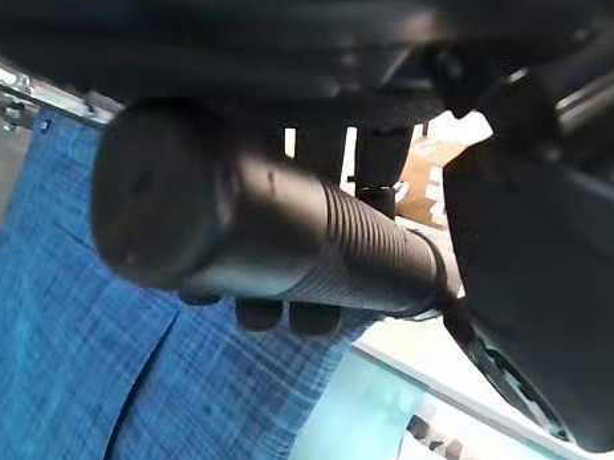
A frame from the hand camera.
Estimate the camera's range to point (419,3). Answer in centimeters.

4.4 cm

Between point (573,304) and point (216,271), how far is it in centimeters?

5.3 cm

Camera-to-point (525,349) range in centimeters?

7.3 cm

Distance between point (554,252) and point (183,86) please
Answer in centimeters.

5.8 cm

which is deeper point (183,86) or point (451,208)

point (451,208)

